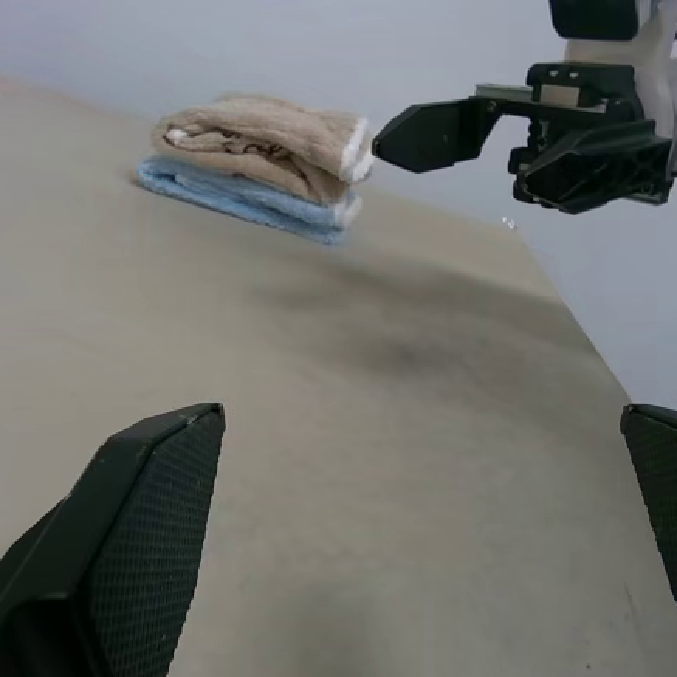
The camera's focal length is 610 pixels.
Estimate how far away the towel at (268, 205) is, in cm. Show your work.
True size ≈ 16.3 cm
Opposite edges: (140, 182), (352, 220)
Size in the image = sqrt((352 - 140)^2 + (220 - 182)^2) = 215 px
Depth = focal length * true size / size in the image = 610 * 16.3 / 215 = 46.2 cm
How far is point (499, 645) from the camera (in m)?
0.18
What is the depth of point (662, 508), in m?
0.09
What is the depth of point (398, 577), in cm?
18.7
